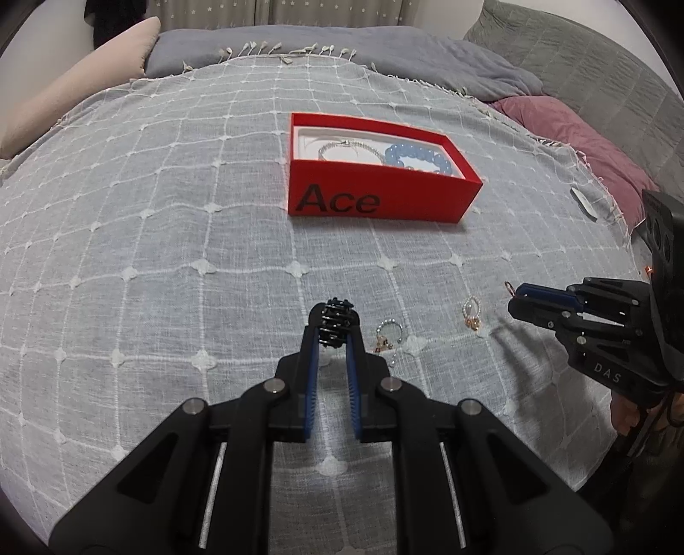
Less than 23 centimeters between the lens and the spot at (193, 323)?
Yes.
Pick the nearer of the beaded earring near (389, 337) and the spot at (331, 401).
The spot at (331, 401).
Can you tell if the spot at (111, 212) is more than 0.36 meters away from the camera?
No.
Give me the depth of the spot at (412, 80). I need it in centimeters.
59.9 centimeters.
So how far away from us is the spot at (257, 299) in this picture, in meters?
0.178 meters.
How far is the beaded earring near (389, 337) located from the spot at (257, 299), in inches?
3.7 inches.
